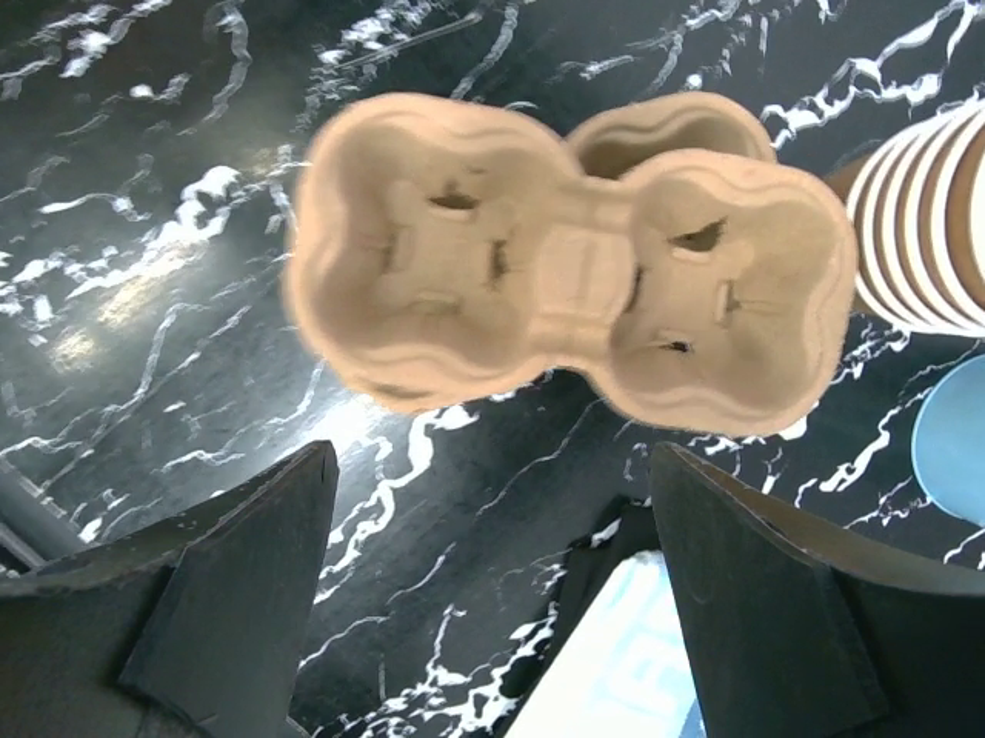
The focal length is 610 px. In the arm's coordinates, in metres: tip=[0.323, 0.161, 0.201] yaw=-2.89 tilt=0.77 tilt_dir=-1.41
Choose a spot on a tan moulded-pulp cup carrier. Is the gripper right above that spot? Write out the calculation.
Tan moulded-pulp cup carrier: at (464, 265)
Spot straight below the gripper: (476, 404)
Gap right in the picture ~ -0.003 m
Gap up in the picture ~ 0.056 m
Picture right, in the arm's axes = (cos(yaw), sin(yaw)) = (cos(-2.89), sin(-2.89)) = (-0.969, -0.249)
Picture up, in the arm's axes = (-sin(yaw), cos(yaw)) = (0.249, -0.969)
Move = gap right * picture right + gap up * picture up = -0.003 * (-0.969, -0.249) + 0.056 * (0.249, -0.969) = (0.017, -0.054) m
New position = tip + move = (0.323, 0.161) + (0.017, -0.054) = (0.340, 0.107) m
Length of the move = sqrt(0.017**2 + (-0.054)**2) = 0.057 m
Lined up (within 0.02 m)? 0.057 >= 0.02, so no
